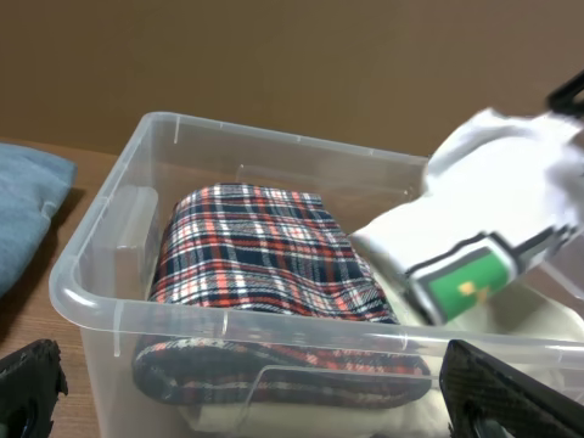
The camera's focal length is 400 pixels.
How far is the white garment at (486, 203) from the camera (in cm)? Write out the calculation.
Real size ≈ 12.2 cm
Edge pixels: (439, 147), (537, 264)
Size in the image = sqrt((537 - 439)^2 + (264 - 147)^2) = 153 px
Distance = focal length * real size / size in the image = 400 * 12.2 / 153 = 31.9 cm
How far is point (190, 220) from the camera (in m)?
0.315
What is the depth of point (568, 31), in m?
0.531
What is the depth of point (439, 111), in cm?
58.5
